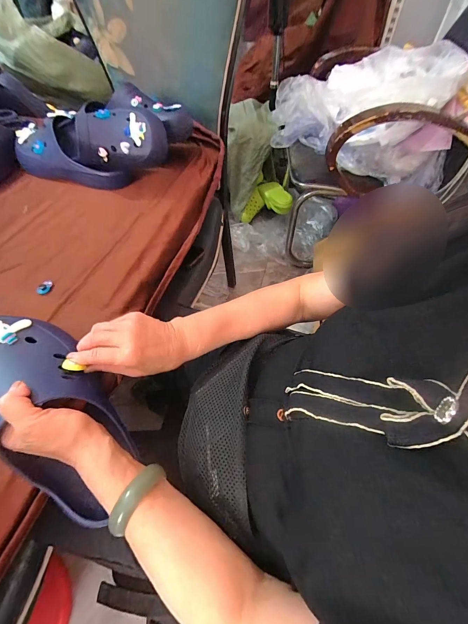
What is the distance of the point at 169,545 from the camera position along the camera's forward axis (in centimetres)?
24.0

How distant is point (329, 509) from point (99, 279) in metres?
0.45

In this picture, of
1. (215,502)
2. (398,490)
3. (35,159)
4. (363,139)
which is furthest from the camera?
(363,139)

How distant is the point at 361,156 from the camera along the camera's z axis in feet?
2.94

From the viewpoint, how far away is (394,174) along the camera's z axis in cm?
87.3

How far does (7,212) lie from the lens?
58.3cm

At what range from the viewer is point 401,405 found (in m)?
0.19

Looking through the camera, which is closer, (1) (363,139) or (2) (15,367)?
(2) (15,367)

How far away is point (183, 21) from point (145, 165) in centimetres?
40.4

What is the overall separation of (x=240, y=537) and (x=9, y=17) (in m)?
1.57

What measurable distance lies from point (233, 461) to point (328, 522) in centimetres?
12.3

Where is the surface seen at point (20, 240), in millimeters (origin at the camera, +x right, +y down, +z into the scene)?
(-387, -129, 535)

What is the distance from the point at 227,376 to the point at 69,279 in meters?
0.32

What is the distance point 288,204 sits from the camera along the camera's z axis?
1.36m

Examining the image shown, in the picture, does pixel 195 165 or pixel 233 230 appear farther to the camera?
pixel 233 230

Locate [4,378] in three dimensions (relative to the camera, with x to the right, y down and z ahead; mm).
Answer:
(-241, 72, 307)

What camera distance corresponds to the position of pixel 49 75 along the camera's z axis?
99.0 cm

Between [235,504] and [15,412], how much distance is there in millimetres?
225

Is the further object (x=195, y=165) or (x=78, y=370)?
(x=195, y=165)

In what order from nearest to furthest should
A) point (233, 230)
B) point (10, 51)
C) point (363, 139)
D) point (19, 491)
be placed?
point (19, 491) → point (363, 139) → point (10, 51) → point (233, 230)

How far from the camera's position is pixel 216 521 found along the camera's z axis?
0.953 feet

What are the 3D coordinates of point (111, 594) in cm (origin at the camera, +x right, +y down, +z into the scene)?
(-17.6, 41.4, 40.5)

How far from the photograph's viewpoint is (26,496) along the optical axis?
1.056 feet
